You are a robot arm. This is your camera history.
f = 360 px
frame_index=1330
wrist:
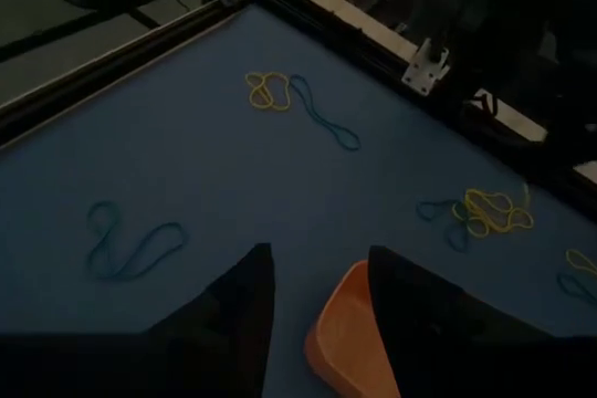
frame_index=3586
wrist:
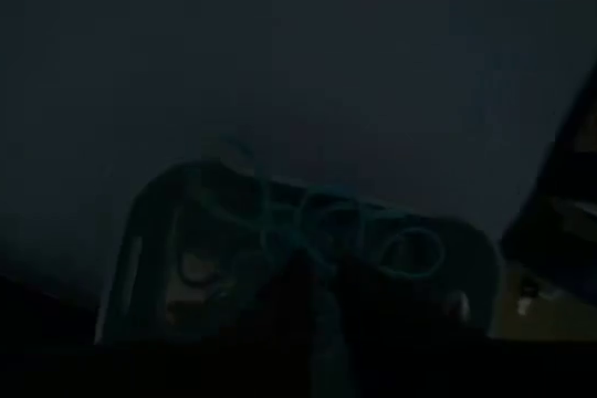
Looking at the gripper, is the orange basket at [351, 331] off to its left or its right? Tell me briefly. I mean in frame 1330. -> Easy: right.
